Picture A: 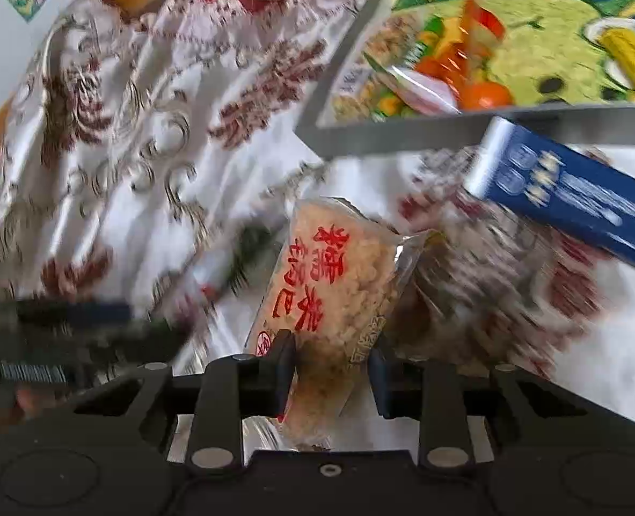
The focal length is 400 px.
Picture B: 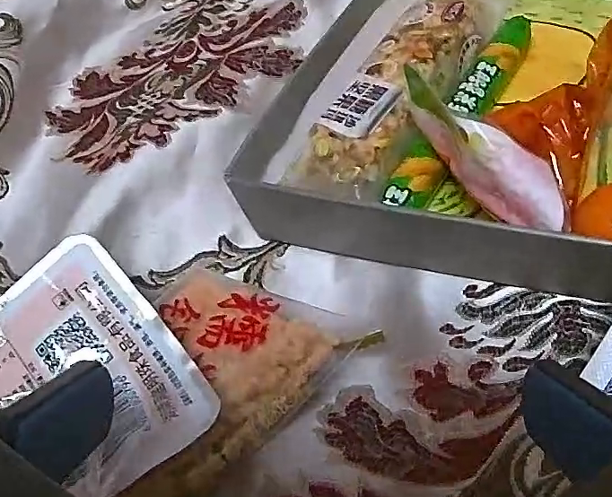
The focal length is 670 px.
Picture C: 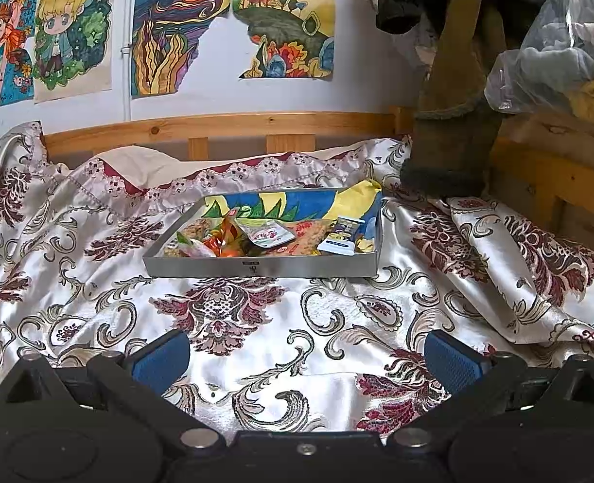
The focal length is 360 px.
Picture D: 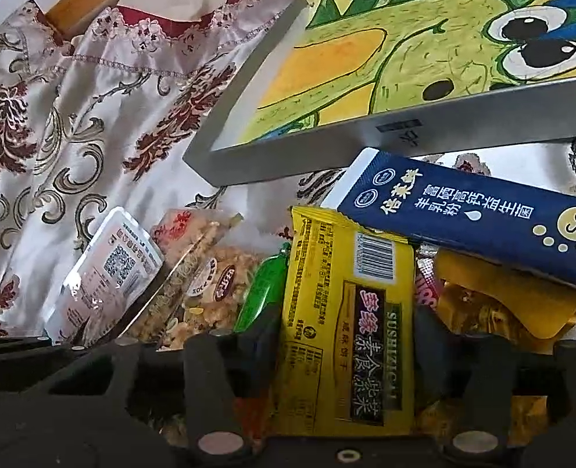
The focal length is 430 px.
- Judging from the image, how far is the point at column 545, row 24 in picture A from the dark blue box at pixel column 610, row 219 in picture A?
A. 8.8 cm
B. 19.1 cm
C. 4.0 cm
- B
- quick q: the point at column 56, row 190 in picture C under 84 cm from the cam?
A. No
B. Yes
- B
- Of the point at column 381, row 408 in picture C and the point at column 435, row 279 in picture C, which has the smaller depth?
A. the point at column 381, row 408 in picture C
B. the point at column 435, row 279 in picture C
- A
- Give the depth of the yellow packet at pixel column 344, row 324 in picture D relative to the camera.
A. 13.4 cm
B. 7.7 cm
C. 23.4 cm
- A
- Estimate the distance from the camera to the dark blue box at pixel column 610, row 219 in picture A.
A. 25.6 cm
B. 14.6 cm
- B
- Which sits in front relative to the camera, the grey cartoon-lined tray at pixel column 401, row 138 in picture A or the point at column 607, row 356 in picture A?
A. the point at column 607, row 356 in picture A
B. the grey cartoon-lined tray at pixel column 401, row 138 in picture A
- A
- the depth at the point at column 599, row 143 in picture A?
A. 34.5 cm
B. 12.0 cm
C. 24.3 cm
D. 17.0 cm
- D
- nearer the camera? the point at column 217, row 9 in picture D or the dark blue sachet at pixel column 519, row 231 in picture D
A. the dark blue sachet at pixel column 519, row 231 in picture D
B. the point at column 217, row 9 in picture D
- A
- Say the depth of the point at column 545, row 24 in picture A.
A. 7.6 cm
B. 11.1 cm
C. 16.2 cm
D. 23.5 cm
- D
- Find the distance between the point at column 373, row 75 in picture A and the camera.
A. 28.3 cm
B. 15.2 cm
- A
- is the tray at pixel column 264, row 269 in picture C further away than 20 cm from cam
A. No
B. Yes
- B
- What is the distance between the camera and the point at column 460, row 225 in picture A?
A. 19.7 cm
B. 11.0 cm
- A
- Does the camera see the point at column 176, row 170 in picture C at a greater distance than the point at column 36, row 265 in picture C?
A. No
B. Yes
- B
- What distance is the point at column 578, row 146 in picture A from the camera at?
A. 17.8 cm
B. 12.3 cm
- A
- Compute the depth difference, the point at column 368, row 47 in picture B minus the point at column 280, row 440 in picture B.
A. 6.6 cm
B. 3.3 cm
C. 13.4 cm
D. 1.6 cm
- C
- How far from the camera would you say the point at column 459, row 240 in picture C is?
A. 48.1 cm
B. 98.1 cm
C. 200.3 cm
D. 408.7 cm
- A
